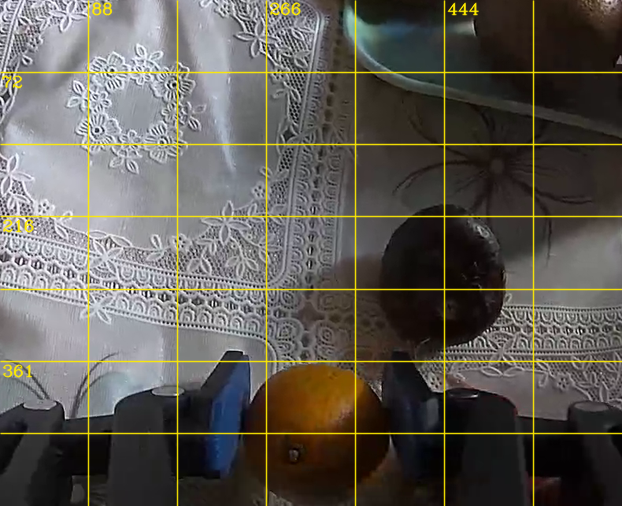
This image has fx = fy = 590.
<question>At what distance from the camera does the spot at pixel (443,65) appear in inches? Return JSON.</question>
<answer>{"answer_in": 8.4}</answer>
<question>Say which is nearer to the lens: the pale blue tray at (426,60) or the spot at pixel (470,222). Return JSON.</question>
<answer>{"answer": "spot at pixel (470,222)"}</answer>
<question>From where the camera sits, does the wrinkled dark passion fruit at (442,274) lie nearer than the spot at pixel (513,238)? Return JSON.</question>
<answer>{"answer": true}</answer>
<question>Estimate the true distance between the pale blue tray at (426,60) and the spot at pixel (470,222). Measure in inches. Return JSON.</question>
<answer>{"answer_in": 2.8}</answer>
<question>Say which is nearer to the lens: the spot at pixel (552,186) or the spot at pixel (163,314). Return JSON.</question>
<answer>{"answer": "spot at pixel (163,314)"}</answer>
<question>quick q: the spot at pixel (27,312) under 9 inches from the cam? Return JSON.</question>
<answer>{"answer": true}</answer>
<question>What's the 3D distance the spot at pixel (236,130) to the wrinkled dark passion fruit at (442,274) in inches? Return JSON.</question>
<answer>{"answer_in": 3.5}</answer>
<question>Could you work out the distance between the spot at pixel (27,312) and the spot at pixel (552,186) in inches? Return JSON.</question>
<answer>{"answer_in": 7.6}</answer>
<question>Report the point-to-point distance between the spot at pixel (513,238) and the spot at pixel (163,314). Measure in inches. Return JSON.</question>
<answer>{"answer_in": 5.0}</answer>
